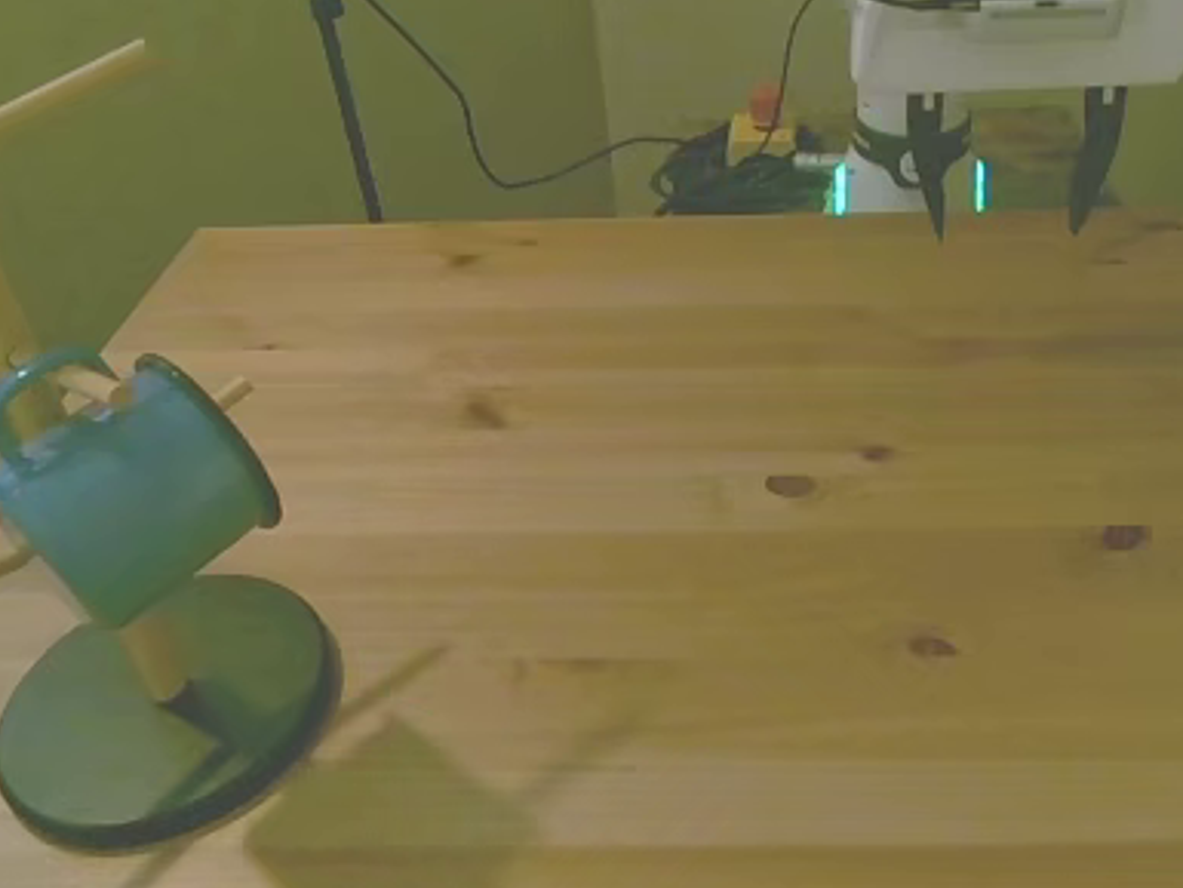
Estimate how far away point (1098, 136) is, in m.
0.736
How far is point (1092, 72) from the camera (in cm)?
71.1
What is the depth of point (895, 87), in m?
0.716
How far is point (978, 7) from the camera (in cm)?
69.7
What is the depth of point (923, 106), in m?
0.728
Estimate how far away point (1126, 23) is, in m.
0.698
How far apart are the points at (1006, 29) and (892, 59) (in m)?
0.067
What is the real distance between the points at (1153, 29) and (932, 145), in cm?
14.2
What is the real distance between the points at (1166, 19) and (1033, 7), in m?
0.077
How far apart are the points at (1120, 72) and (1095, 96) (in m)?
0.021
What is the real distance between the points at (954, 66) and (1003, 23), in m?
0.037
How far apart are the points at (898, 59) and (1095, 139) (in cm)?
13.4
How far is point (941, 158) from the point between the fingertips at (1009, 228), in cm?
7.2
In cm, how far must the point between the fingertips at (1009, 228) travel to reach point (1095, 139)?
7.8
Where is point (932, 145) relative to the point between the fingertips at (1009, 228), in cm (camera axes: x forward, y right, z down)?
-3.7, -5.5, -4.9
